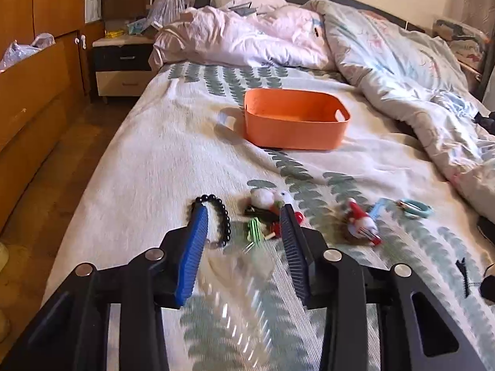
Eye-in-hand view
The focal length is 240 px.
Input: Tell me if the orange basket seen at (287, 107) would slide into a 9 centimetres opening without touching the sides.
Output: No
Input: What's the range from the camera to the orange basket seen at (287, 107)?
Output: That's 20.6 inches.
